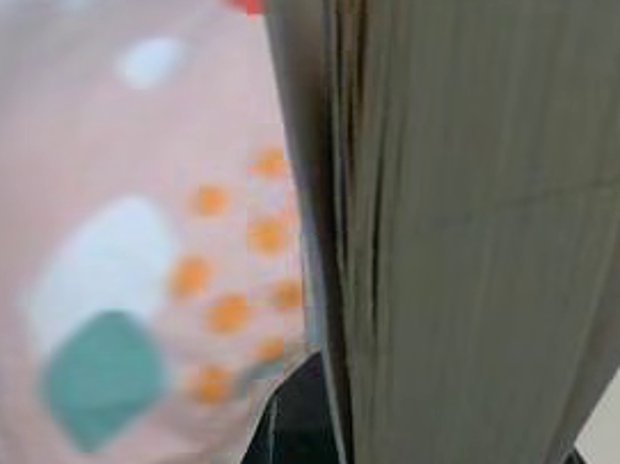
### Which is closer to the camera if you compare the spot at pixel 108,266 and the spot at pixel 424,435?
the spot at pixel 424,435

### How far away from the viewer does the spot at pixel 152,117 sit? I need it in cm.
35.2 cm

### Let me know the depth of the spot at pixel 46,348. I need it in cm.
35.1 cm

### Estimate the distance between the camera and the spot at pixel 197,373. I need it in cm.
34.2 cm

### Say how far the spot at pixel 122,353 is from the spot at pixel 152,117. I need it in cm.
8.8 cm

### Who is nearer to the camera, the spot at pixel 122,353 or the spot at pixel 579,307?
the spot at pixel 579,307

